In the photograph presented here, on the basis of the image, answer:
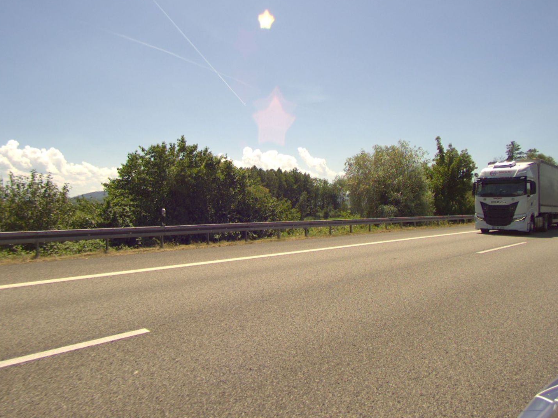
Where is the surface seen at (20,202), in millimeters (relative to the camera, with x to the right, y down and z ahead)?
(-8686, -210, 12120)

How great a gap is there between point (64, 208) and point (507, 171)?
22.4 metres

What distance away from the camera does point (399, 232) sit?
2112cm

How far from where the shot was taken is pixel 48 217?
41.9ft

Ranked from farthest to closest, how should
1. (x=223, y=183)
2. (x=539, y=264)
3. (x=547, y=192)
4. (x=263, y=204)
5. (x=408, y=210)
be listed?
(x=408, y=210), (x=547, y=192), (x=263, y=204), (x=223, y=183), (x=539, y=264)

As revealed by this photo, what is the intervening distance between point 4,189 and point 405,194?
27.7 metres

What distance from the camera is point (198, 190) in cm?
1695

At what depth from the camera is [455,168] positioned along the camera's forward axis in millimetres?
39394

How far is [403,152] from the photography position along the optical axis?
108ft

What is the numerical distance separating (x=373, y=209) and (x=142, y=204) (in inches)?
917

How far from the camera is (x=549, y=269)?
978 cm

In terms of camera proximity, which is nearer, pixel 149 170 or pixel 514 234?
pixel 149 170

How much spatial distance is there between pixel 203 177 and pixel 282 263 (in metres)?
9.59

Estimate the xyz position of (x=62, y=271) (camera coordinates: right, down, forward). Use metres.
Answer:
(-4.73, 1.32, 7.99)

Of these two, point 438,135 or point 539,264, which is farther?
point 438,135

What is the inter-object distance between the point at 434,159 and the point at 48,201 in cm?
3007

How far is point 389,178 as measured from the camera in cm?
3253

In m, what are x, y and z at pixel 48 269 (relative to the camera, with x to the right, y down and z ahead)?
(-5.16, 1.31, 8.15)

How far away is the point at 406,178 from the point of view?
34335 mm

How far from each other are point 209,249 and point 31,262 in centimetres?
511

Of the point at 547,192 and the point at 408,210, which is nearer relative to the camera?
the point at 547,192

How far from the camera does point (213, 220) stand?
1734 centimetres

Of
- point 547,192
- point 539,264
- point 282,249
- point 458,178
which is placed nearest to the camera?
point 539,264
